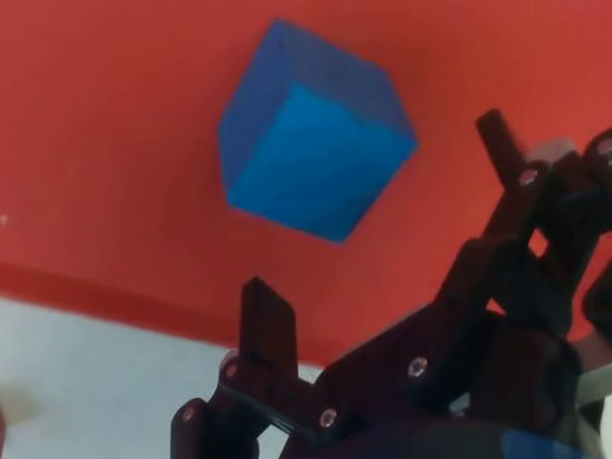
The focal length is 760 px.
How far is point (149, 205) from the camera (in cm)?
31.4
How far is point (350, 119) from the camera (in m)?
0.23
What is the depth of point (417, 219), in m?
0.34
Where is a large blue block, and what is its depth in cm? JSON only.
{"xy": [315, 130], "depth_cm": 23.2}
